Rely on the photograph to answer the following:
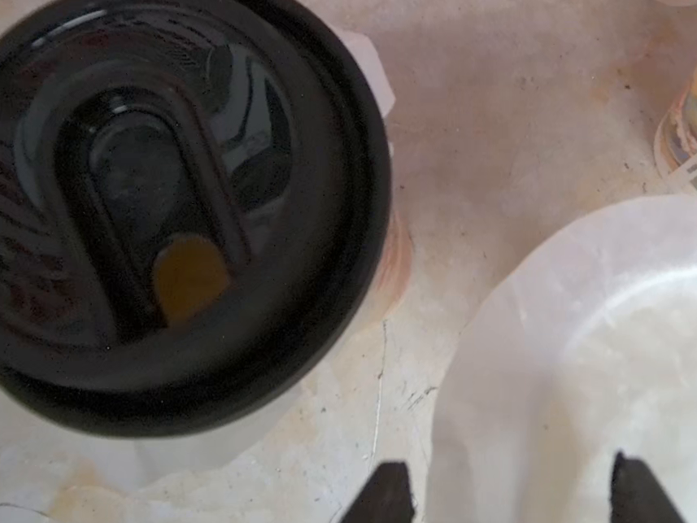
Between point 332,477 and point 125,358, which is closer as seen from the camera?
point 125,358

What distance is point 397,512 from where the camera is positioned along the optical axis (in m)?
0.097

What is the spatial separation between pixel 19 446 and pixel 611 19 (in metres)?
0.357

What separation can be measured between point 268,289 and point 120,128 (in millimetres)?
40

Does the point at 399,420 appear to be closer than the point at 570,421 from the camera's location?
No

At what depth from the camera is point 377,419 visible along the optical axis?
284mm

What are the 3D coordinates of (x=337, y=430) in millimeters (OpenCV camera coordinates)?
(-1, 75, 288)

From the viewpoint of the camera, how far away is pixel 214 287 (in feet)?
0.356

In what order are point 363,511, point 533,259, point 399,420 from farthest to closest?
point 399,420, point 533,259, point 363,511

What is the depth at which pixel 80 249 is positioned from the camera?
112 millimetres

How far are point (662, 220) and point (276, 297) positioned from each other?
7.7 centimetres

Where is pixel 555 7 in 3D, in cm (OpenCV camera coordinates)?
(11.6, -13.5, 28.3)

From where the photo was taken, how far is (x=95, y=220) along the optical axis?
11.3 cm

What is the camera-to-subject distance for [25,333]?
11.2cm

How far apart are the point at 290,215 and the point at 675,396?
8.3cm

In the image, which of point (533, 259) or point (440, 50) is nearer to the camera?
point (533, 259)

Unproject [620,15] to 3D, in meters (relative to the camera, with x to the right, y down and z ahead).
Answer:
(0.153, -0.131, 0.274)

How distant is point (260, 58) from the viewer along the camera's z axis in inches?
4.25

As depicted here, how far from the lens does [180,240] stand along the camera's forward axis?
0.111 meters

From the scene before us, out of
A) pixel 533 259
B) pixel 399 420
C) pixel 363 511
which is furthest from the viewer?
pixel 399 420

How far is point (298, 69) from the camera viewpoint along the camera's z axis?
108mm

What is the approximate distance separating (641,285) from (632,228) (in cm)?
1.1
